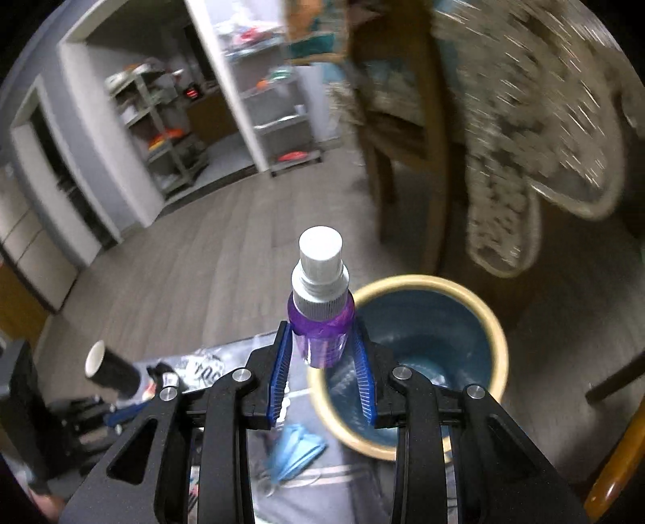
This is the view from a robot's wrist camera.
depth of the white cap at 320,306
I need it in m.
0.09 m

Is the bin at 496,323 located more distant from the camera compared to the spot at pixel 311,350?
Yes

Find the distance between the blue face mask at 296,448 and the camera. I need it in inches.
9 in

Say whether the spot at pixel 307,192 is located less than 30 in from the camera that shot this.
No

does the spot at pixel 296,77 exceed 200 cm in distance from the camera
No

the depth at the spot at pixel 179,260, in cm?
113 cm

